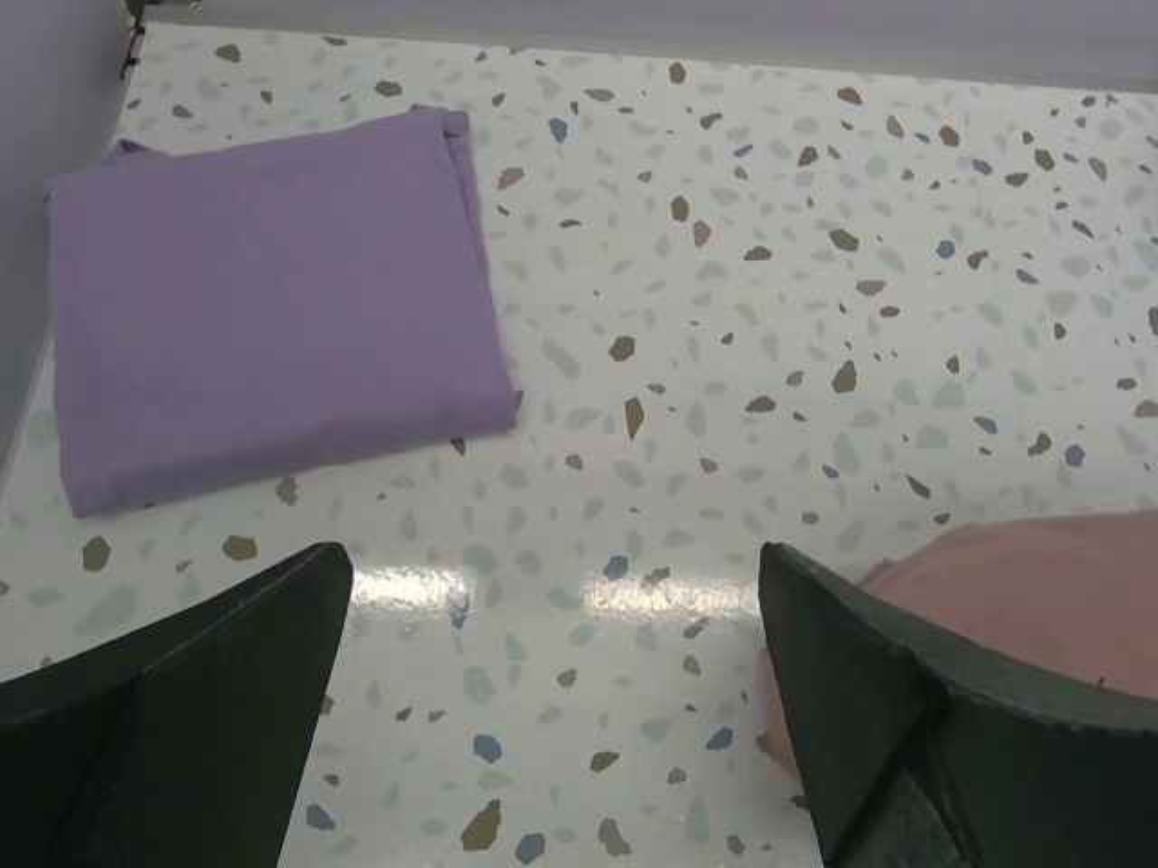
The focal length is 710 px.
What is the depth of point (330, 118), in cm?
47.9
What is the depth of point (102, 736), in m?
0.07
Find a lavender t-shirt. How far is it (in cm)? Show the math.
Pixel: (270, 342)
Opposite edges: (55, 338), (485, 264)
Size in pixels = √((485 − 55)² + (338 − 264)²) = 436 px
Physical size ≈ 23.9 cm
Depth = focal length × physical size / size in pixels = 710 × 23.9 / 436 = 38.9 cm
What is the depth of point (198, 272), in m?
0.40
